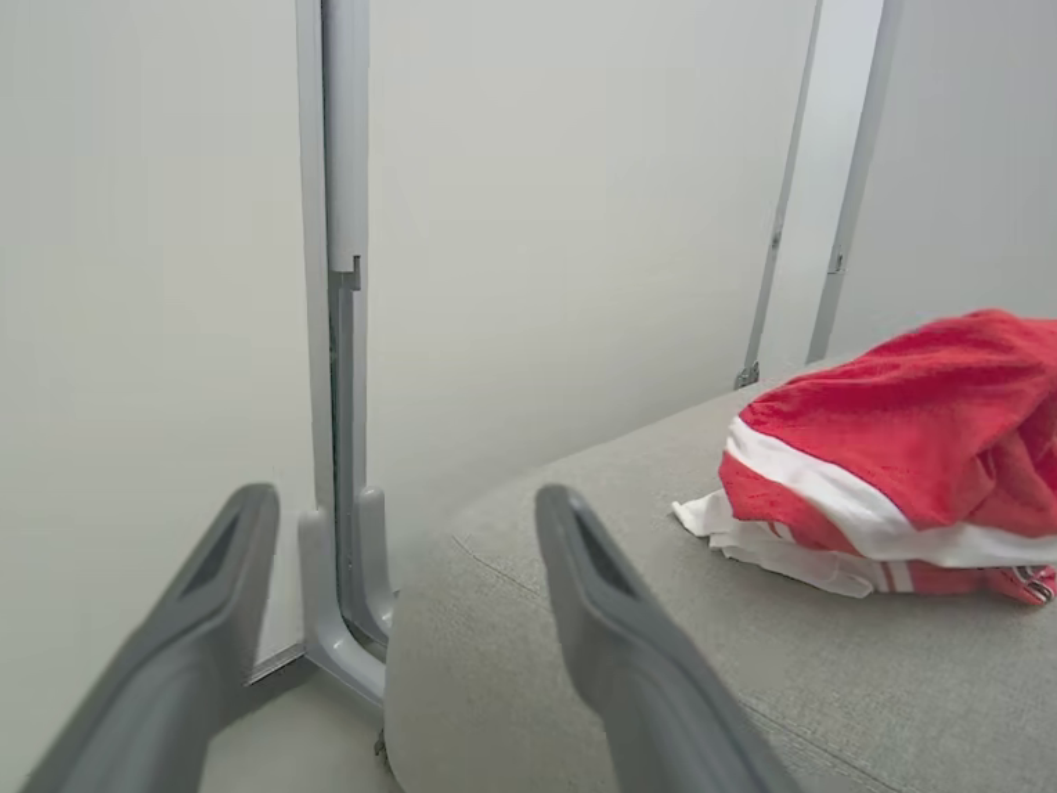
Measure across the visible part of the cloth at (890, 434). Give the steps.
Physical size ≈ 14.5 cm
Opposite edges: (868, 593), (904, 335)
Apparent size = √((904 - 868)² + (593 - 335)²) = 260 px
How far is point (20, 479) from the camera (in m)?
0.51
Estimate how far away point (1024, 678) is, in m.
0.32
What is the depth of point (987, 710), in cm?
30.6
